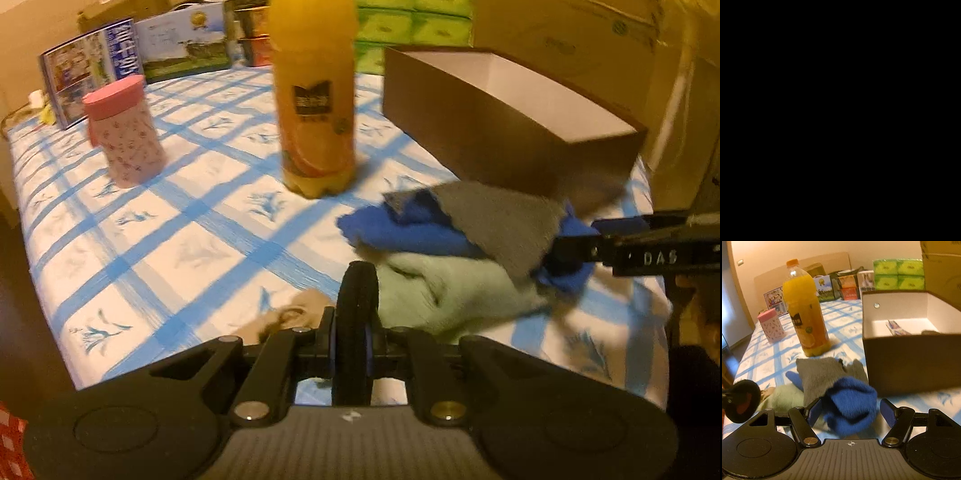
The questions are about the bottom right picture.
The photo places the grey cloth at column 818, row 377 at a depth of 7.4 inches.
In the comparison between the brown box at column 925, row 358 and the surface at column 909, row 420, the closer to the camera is the surface at column 909, row 420.
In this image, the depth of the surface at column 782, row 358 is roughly 16.3 inches.
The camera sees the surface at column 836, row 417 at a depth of 6.9 inches.
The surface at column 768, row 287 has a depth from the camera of 54.9 inches.
